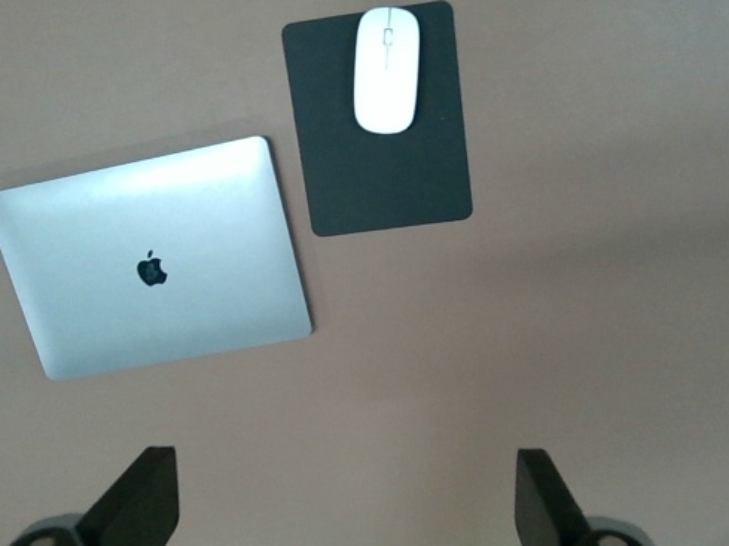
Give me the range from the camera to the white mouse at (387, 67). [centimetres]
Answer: Depth: 52.7 cm.
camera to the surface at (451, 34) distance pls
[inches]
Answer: Approximately 21.1 in.
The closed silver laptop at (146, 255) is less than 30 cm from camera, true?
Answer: no
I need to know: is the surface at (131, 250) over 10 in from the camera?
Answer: yes
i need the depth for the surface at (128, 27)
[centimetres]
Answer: About 55.6 cm.
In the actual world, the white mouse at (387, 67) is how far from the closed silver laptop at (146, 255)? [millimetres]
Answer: My estimate is 309 mm.
